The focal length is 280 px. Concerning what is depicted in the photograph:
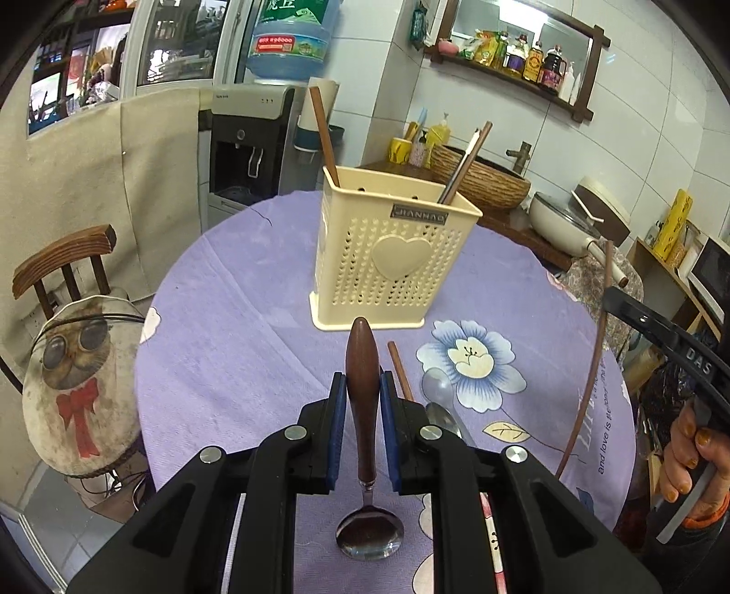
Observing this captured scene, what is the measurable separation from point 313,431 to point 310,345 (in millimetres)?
199

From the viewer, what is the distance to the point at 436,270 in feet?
0.90

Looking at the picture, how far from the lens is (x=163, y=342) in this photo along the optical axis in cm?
23.0

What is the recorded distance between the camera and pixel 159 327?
0.24 meters

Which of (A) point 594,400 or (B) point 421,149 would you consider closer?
(A) point 594,400

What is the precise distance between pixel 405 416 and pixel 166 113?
98.8cm

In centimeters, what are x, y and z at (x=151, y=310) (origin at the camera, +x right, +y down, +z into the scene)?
(-24.4, 0.3, 25.3)

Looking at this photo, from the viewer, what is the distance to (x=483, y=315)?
0.38 meters

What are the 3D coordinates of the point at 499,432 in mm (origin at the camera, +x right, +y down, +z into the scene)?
(138, 128, 242)

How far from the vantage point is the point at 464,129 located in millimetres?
1002

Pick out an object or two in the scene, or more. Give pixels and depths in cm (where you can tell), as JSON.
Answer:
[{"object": "water dispenser", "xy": [251, 146]}, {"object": "metal spoon", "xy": [440, 393], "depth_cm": 25.4}, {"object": "purple flowered tablecloth", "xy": [237, 320], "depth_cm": 27.6}, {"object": "cat-print cushion", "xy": [77, 379]}, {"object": "cream perforated utensil holder", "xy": [393, 256], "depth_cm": 24.7}, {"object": "loose chopstick", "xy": [400, 374]}]

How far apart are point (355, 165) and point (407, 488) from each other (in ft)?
3.35

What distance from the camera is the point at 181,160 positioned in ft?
2.27

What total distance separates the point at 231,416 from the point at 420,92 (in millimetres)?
1358

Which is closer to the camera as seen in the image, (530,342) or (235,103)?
(530,342)

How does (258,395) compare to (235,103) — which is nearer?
(258,395)

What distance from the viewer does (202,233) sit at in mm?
962

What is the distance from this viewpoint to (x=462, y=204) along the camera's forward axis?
0.857 ft
